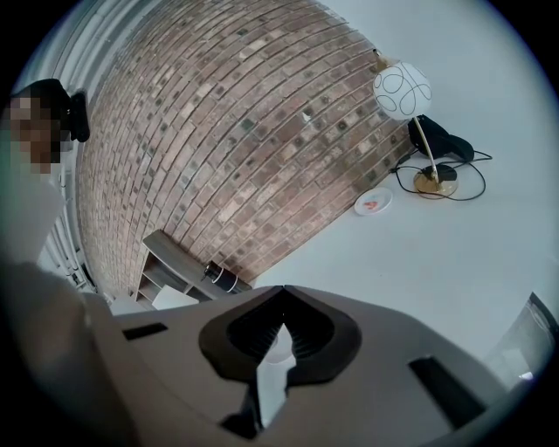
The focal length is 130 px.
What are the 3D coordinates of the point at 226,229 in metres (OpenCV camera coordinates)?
(-0.252, 0.037, 0.558)

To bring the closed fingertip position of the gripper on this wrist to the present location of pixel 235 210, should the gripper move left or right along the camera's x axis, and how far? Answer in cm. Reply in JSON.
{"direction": "left", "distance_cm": 19.1}

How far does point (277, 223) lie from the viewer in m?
0.554

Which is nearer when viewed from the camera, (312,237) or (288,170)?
(288,170)

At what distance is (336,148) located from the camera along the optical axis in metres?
0.437

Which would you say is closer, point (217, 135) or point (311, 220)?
point (217, 135)

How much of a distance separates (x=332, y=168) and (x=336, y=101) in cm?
25.7

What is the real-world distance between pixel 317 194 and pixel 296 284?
34.9 centimetres

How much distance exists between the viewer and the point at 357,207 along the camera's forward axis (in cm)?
47.7

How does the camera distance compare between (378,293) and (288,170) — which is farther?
(288,170)

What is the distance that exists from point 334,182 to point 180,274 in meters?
0.789

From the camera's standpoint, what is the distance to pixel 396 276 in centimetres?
23.1

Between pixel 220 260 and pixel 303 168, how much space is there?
1.935 feet

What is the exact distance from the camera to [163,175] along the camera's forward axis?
44.3 cm

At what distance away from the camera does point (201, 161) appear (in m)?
0.437

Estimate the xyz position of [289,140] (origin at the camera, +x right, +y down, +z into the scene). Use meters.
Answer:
(0.021, -0.281, 0.425)

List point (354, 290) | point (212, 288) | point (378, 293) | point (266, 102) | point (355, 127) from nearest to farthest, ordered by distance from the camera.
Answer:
point (378, 293) → point (354, 290) → point (266, 102) → point (355, 127) → point (212, 288)

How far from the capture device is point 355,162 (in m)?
0.457

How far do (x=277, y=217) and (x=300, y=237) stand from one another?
137mm

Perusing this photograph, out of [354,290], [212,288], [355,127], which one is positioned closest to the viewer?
[354,290]

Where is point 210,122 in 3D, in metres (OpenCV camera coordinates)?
(-0.267, -0.357, 0.380)

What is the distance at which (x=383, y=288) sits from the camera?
0.238 m

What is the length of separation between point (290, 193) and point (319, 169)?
0.141 m

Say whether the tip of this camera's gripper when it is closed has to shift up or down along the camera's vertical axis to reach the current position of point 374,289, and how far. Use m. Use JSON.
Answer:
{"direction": "down", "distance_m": 0.107}

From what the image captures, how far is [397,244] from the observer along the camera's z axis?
27.7cm

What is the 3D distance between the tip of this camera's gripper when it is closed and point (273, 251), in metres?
0.518

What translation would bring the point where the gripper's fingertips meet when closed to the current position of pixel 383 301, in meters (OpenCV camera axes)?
(0.222, 0.120, 0.110)
